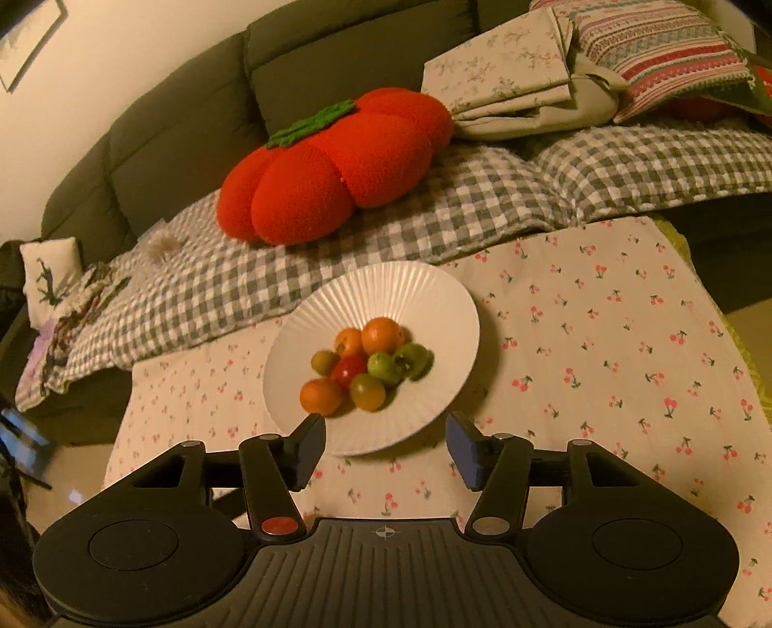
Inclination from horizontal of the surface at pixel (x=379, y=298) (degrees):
29°
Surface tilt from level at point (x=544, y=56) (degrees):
35°
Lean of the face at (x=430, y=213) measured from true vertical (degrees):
72°
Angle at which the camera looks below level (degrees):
42°
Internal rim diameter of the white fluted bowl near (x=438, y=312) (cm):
19.9 centimetres
